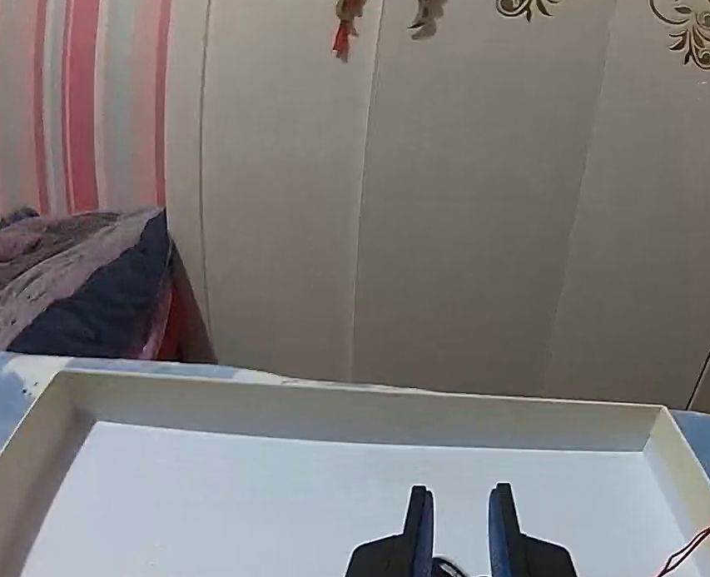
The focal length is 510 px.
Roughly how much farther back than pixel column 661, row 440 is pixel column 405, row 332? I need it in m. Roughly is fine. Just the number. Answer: 0.82
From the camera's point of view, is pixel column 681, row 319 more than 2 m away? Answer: no
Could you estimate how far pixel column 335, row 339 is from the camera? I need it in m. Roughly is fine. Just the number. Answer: 1.08
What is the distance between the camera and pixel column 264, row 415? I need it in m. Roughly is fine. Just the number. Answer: 0.25
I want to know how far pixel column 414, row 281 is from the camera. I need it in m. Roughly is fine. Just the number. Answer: 1.00
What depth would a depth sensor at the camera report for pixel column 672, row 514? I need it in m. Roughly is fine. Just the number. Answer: 0.20
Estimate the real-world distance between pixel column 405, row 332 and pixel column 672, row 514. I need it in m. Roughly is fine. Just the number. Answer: 0.85
